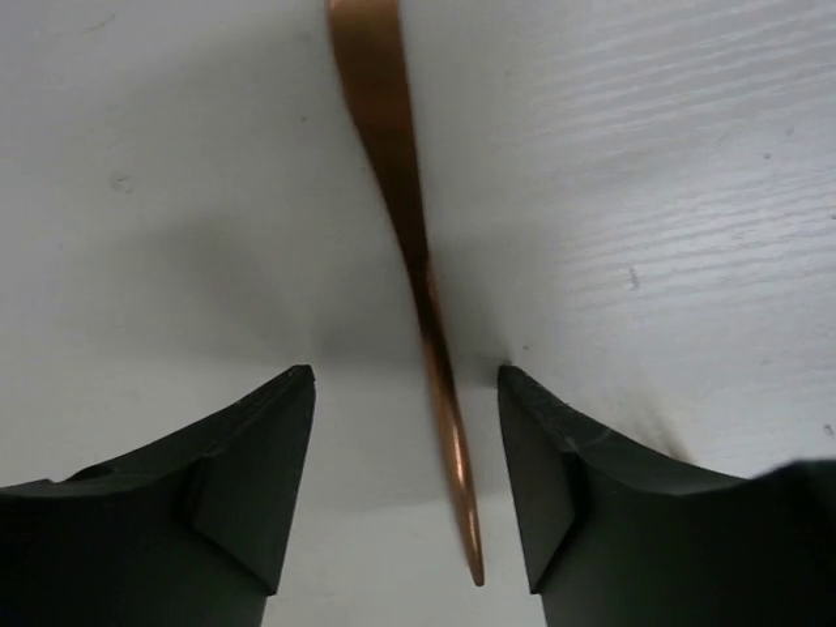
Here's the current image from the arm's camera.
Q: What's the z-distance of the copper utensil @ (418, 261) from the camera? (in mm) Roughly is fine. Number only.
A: 132
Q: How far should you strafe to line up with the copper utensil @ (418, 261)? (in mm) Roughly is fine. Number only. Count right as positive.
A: 5
